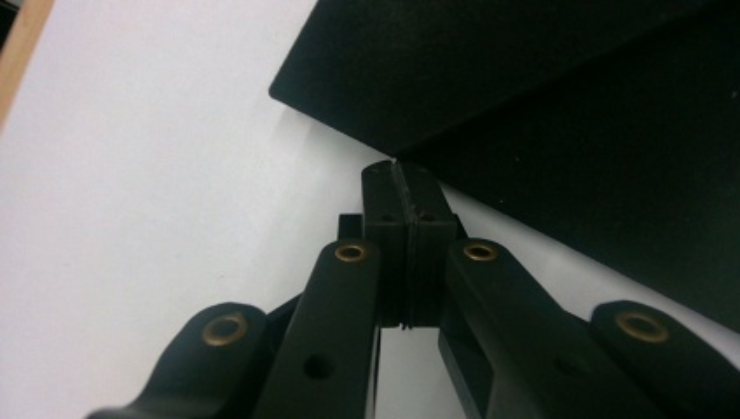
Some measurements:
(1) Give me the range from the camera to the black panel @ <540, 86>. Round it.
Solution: Roughly 0.09 meters.
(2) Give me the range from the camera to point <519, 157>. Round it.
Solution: Roughly 0.09 meters.
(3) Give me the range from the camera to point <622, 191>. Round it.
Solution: Roughly 0.08 meters.
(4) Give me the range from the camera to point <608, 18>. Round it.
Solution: Roughly 0.09 meters.
